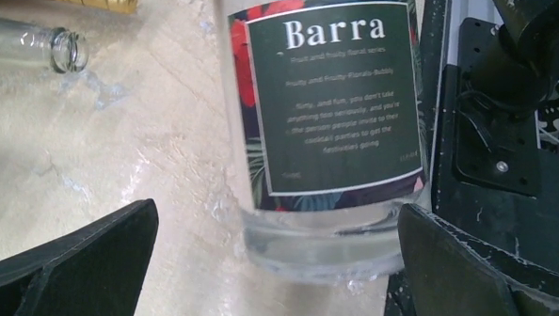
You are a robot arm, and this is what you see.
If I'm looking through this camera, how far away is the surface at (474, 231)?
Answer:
Roughly 29.9 cm.
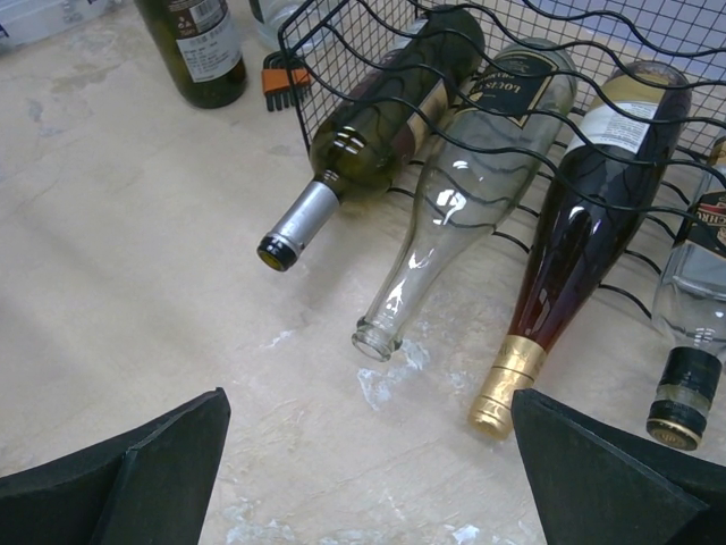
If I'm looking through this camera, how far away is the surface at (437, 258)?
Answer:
Roughly 33.6 cm.
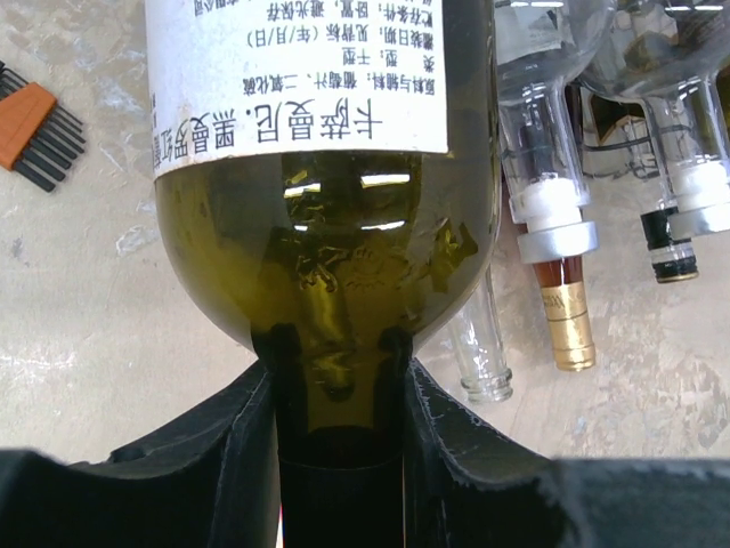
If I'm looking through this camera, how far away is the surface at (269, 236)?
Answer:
Roughly 8.4 cm.
